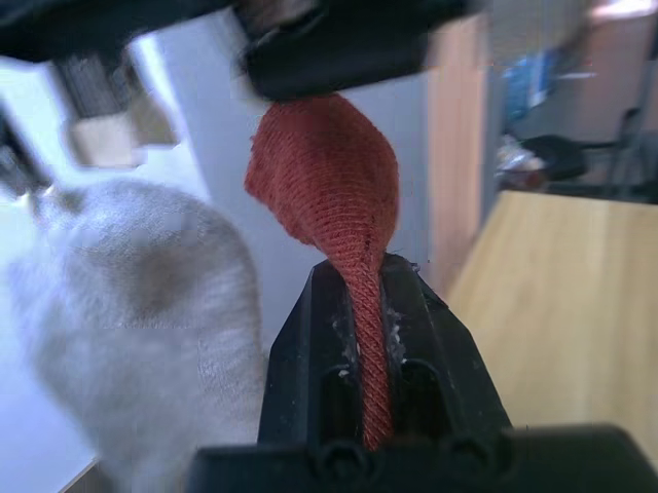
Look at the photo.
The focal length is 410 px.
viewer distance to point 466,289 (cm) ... 42.1
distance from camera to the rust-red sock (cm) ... 8.1
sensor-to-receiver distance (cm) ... Can't see any receiver
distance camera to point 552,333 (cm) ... 34.3
